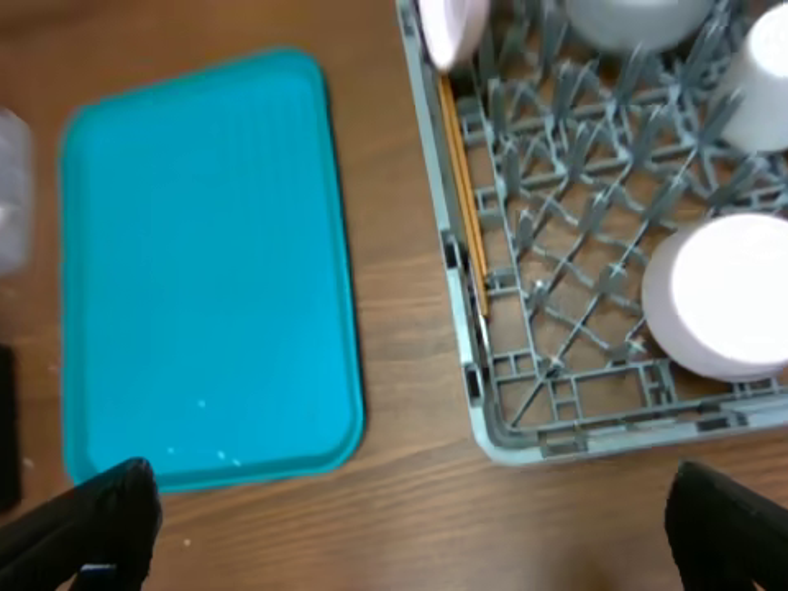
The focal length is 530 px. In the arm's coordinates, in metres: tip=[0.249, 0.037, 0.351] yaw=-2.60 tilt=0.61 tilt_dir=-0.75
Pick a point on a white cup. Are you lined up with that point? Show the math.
White cup: pixel (741, 288)
Spot straight below the gripper: (487, 405)
Error right in the picture ≈ 0.161 m
Error up in the picture ≈ 0.077 m
Picture right, in the arm's axes = (cos(yaw), sin(yaw)) = (cos(-2.60), sin(-2.60)) = (-0.857, -0.516)
Picture up, in the arm's axes = (-sin(yaw), cos(yaw)) = (0.516, -0.857)
Move = error right × picture right + error up × picture up = 0.161 × (-0.857, -0.516) + 0.077 × (0.516, -0.857) = (-0.098, -0.149) m
Goal = tip + move = (0.249, 0.037) + (-0.098, -0.149) = (0.151, -0.112) m
Length of the move = √((-0.098)² + (-0.149)²) = 0.178 m
Lined up (within 0.02 m)? 0.178 ≥ 0.02, so no
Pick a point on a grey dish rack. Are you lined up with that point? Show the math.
Grey dish rack: pixel (603, 166)
Spot straight below the gripper: (487, 405)
Error right in the picture ≈ 0.094 m
Error up in the picture ≈ 0.195 m
Picture right, in the arm's axes = (cos(yaw), sin(yaw)) = (cos(-2.60), sin(-2.60)) = (-0.857, -0.516)
Picture up, in the arm's axes = (-sin(yaw), cos(yaw)) = (0.516, -0.857)
Move = error right × picture right + error up × picture up = 0.094 × (-0.857, -0.516) + 0.195 × (0.516, -0.857) = (0.020, -0.216) m
Goal = tip + move = (0.249, 0.037) + (0.020, -0.216) = (0.269, -0.179) m
Length of the move = √(0.020² + (-0.216)²) = 0.217 m
Lined up (within 0.02 m)? 0.217 ≥ 0.02, so no
